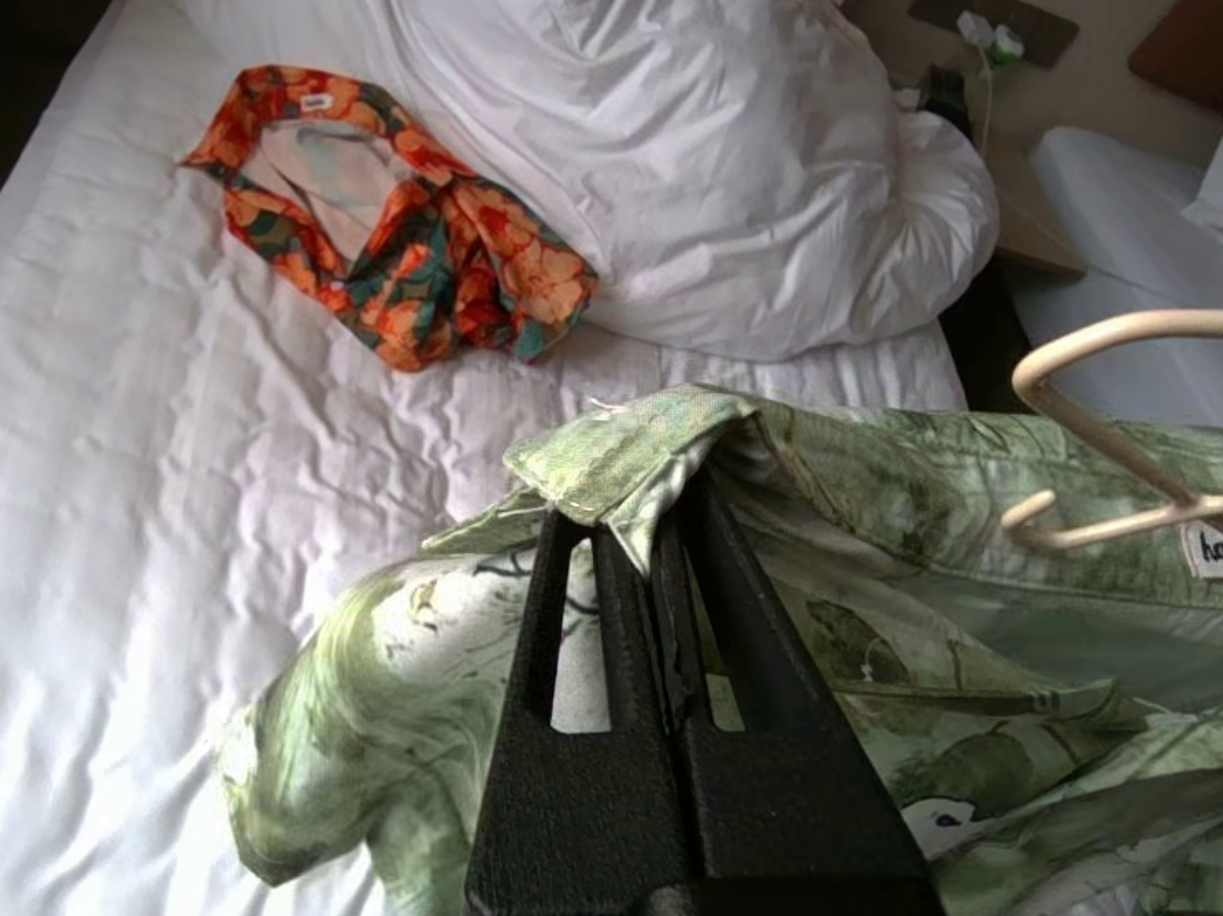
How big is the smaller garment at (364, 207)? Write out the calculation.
Actual size: about 45.0 cm
Opposite edges: (228, 94), (541, 354)
Size in pixels = sqrt((541 - 228)^2 + (354 - 94)^2) = 407 px
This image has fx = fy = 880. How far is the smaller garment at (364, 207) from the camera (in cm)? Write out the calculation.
Depth = focal length * actual size / size in pixels = 880 * 45.0 / 407 = 97.3 cm
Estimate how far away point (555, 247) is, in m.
0.93
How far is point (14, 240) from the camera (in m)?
0.84
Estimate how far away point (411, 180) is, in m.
0.87
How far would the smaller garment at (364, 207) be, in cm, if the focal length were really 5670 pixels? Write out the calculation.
Depth = focal length * actual size / size in pixels = 5670 * 45.0 / 407 = 626.9 cm
